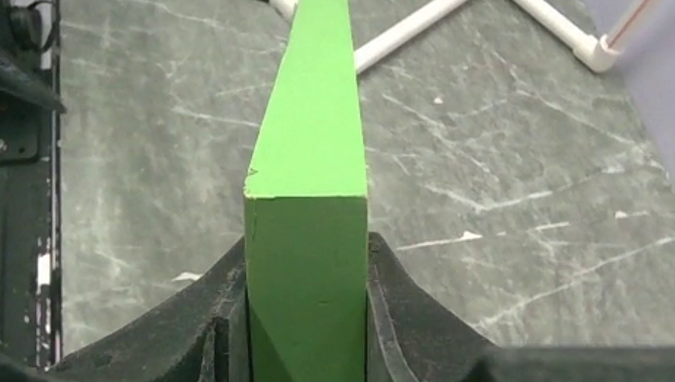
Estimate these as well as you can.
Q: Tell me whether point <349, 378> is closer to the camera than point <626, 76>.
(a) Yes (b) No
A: (a) Yes
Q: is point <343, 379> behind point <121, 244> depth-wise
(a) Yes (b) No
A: (b) No
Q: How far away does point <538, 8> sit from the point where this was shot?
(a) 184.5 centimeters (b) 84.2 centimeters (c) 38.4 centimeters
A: (b) 84.2 centimeters
